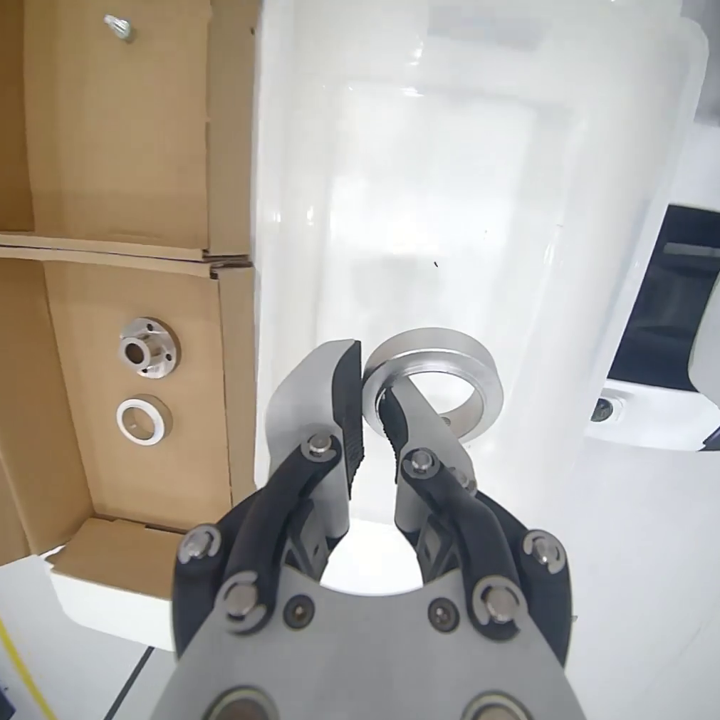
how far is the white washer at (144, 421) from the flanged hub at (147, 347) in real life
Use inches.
3.7 inches
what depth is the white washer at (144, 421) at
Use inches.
13.2 inches
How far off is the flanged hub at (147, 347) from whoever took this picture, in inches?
11.2 inches
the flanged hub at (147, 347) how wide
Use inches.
2.2 inches
